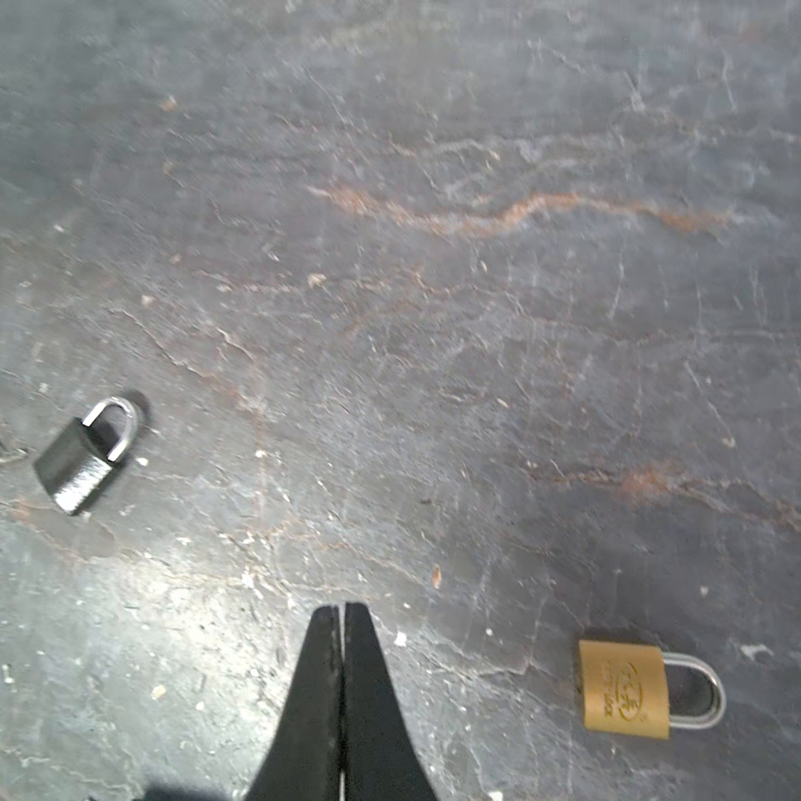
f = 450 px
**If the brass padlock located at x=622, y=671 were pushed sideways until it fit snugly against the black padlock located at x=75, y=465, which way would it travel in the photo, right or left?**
left

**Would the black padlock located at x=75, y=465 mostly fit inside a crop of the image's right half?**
no

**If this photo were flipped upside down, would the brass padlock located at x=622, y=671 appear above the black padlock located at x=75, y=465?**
yes

